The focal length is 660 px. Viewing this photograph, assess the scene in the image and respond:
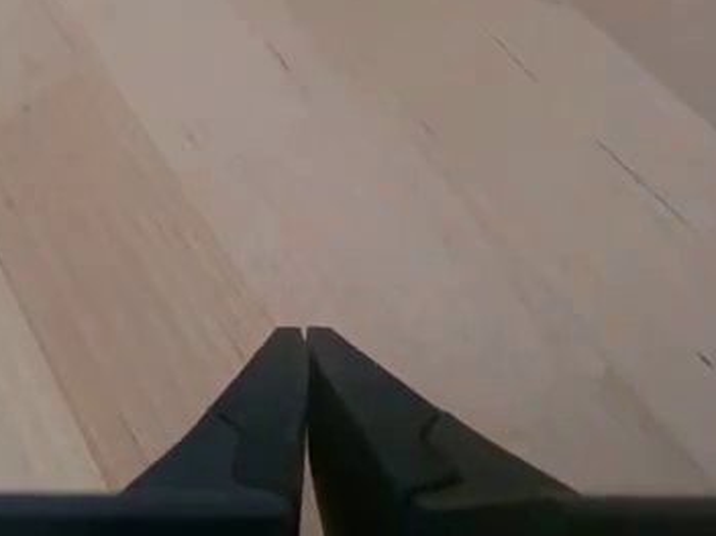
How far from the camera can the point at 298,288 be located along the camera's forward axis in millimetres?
139

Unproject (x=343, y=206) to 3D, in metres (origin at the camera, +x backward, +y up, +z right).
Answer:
(-0.144, 0.013, -0.004)

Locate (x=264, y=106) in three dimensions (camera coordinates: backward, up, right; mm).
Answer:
(-153, 38, -22)

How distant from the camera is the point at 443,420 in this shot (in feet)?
0.248

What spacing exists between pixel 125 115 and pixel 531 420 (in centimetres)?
11.4

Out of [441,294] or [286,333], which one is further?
[441,294]

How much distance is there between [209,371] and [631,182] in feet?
0.305

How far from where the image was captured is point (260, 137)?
151 millimetres

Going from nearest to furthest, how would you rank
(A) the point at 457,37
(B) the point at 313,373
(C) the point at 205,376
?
(B) the point at 313,373
(C) the point at 205,376
(A) the point at 457,37

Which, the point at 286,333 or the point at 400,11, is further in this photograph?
the point at 400,11

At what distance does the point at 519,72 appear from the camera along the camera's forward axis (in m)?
0.152

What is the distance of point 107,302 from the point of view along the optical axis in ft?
0.461

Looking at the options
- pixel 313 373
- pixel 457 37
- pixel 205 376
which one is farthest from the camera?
pixel 457 37

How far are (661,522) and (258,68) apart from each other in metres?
0.140

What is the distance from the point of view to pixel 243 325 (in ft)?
0.449

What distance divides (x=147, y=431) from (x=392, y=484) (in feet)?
0.260

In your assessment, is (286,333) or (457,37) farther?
(457,37)

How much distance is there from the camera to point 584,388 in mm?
130

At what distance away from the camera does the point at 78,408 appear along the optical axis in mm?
133

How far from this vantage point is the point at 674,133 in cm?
14.5

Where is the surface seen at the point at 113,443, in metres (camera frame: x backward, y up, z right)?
(-0.131, -0.036, -0.051)

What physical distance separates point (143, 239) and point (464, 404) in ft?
0.252
